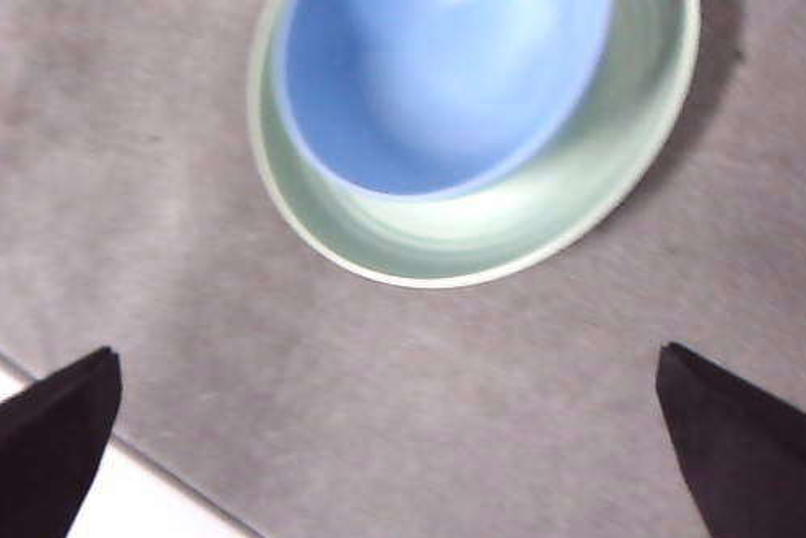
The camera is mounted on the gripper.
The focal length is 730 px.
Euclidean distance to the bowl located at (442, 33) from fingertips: 9.2 in
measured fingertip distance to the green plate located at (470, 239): 7.3 in
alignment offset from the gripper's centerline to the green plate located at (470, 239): right: 1.3 in and down: 2.2 in
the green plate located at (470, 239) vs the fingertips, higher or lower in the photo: higher
